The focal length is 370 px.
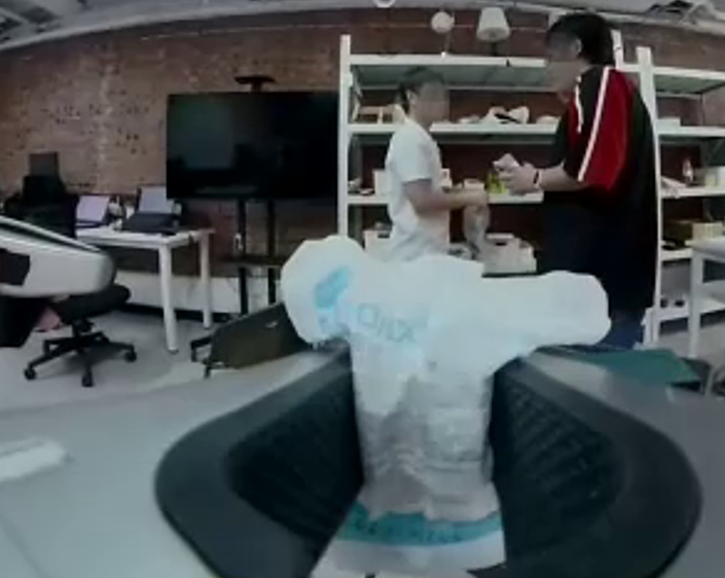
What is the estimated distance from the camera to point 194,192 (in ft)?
7.736

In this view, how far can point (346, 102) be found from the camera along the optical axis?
1937 mm

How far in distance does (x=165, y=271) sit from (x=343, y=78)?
1.662 m

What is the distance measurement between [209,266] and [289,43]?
1831 millimetres

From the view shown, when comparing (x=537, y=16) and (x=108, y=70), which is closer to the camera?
(x=537, y=16)

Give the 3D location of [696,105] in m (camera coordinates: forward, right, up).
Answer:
(2.079, 2.788, 1.341)

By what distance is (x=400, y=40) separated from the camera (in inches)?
92.09

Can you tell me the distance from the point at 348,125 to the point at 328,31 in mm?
1108

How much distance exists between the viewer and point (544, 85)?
220.7 centimetres

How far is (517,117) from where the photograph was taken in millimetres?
1919

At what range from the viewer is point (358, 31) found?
2356 millimetres

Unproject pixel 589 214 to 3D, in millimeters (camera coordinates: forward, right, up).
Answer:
(870, 602, 169)

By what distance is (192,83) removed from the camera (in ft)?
8.667

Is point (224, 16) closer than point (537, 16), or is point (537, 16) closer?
point (537, 16)

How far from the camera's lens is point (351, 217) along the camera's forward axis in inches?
104.87

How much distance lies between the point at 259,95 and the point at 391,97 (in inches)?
36.99

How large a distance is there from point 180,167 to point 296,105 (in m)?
0.885

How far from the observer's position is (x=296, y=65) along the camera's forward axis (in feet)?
8.177

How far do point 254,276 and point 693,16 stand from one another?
418.8 cm

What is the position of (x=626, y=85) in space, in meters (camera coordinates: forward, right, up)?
(0.732, 0.708, 0.506)
